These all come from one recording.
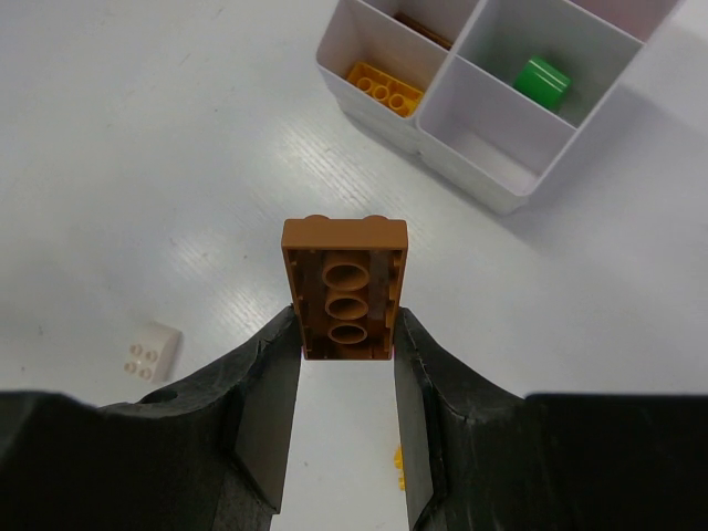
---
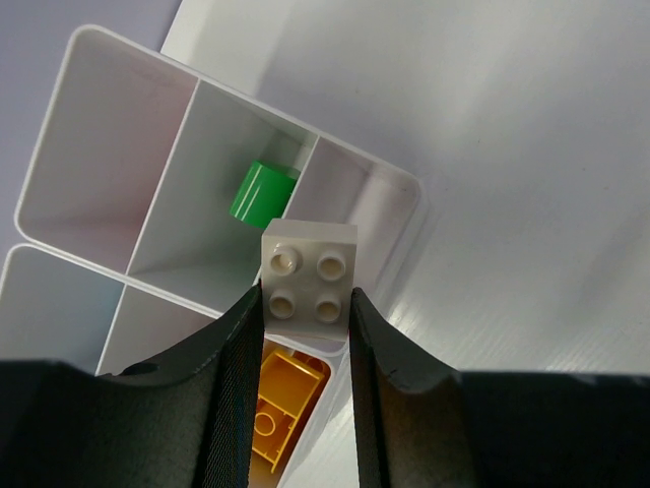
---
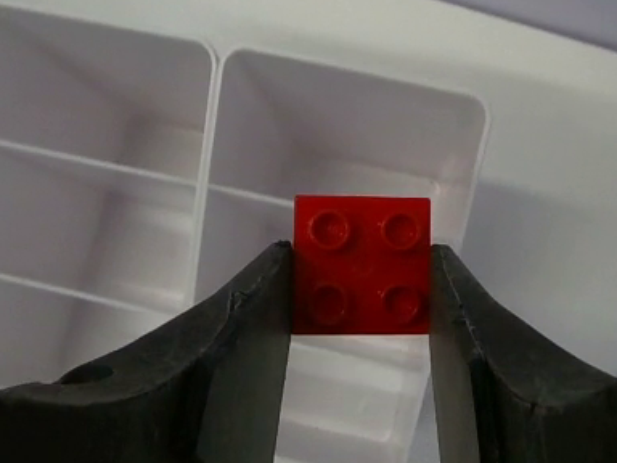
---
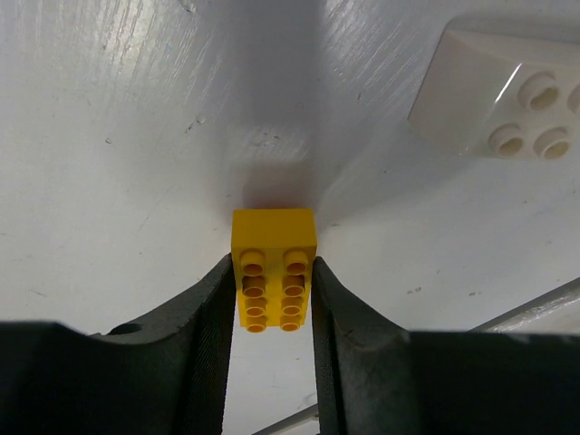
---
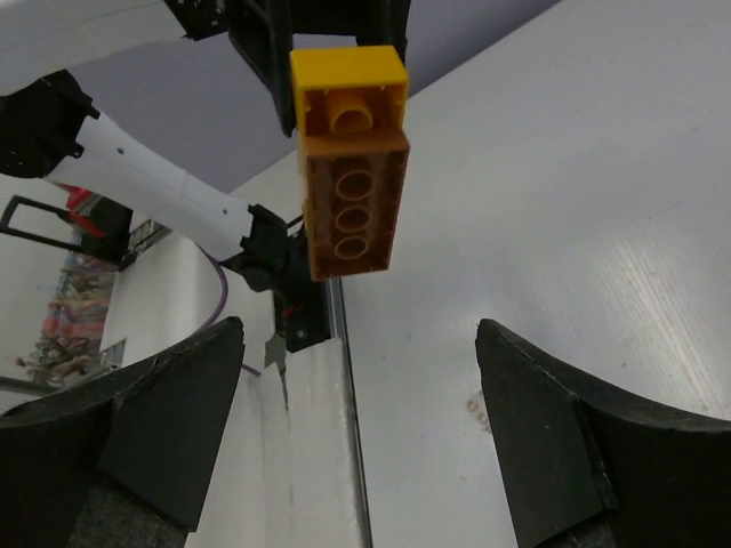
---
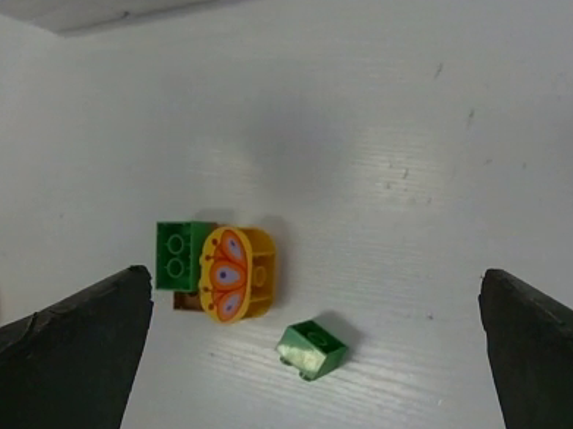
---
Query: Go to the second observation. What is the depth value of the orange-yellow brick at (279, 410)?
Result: 8.4 in
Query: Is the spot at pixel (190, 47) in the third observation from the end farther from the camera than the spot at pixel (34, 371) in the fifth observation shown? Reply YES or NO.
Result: NO
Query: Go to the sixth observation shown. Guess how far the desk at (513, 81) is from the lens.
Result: 12.8 in
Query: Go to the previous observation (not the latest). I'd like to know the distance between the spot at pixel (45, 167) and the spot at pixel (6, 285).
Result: 83.3 in
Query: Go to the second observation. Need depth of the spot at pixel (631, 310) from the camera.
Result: 8.3 in
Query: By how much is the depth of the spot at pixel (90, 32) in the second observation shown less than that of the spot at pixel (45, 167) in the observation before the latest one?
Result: 9.0 in
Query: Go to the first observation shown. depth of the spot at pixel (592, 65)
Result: 11.1 in
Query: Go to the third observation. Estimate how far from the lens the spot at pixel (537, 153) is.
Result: 13.1 in
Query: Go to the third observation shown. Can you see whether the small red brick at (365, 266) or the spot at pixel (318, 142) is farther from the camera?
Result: the spot at pixel (318, 142)
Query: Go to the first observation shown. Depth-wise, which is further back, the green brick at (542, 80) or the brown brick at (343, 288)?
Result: the green brick
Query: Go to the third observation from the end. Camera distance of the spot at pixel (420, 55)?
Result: 4.2 in
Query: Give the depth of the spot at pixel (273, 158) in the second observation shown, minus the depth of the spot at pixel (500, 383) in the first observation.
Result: -3.8 in
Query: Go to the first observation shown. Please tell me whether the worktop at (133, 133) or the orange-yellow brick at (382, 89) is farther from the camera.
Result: the worktop
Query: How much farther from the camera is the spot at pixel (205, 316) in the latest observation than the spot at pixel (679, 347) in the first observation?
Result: 4.0 in
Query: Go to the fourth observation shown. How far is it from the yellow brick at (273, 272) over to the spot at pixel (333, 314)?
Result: 2.2 in
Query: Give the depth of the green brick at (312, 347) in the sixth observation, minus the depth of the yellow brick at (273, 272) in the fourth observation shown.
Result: 8.2 in
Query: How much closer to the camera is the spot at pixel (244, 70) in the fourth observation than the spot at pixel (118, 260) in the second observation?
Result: 3.2 in
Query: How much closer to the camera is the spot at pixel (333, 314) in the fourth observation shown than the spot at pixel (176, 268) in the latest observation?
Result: 12.7 in
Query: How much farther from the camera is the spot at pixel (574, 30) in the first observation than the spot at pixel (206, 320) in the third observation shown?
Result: 6.5 in
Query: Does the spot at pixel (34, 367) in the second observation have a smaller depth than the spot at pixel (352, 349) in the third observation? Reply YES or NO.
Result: YES
